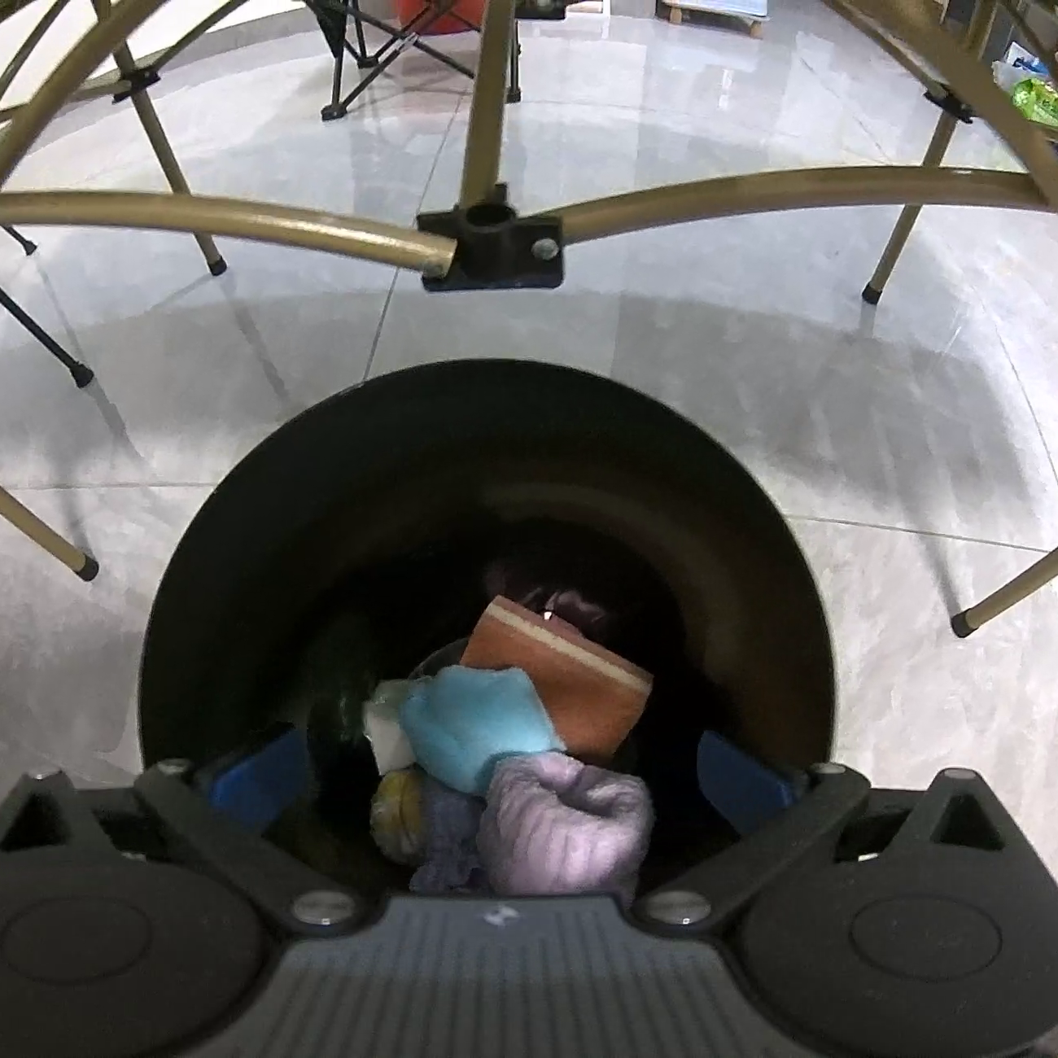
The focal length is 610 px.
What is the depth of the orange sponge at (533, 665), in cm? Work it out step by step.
True size ≈ 9.8 cm
Edge pixels: (474, 630), (633, 726)
Size in the image = √((633 − 474)² + (726 − 630)²) = 186 px
Distance = focal length × true size ÷ size in the image = 610 × 9.8 ÷ 186 = 32.1 cm
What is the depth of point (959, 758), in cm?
39.3
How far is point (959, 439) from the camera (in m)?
0.51
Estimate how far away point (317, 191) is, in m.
0.68
